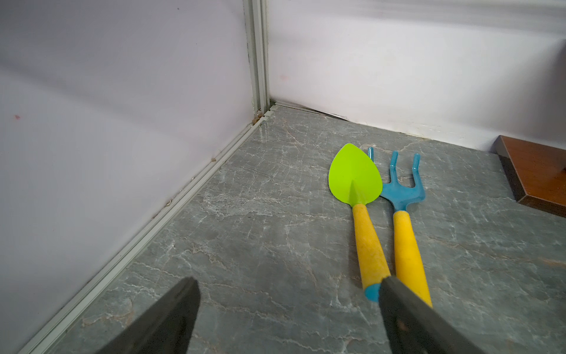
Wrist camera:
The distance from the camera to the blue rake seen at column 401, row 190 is 26.9 centimeters.
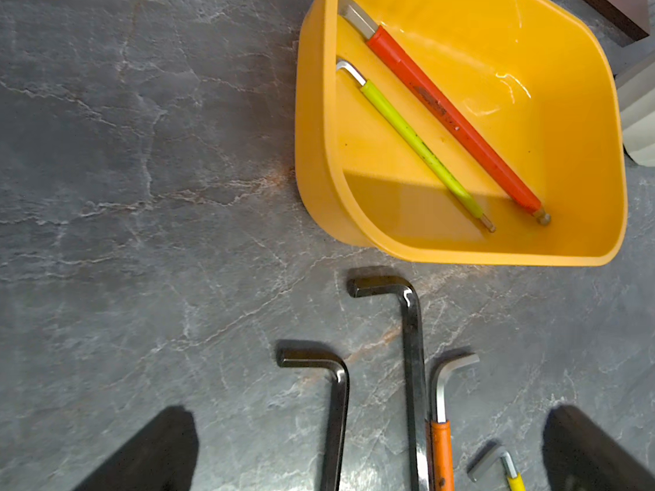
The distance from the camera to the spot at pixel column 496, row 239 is 27.8 centimeters.
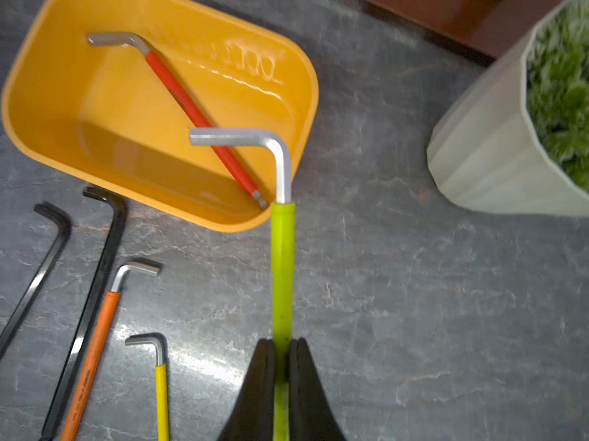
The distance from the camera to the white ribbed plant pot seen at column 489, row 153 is 19.3 centimeters.
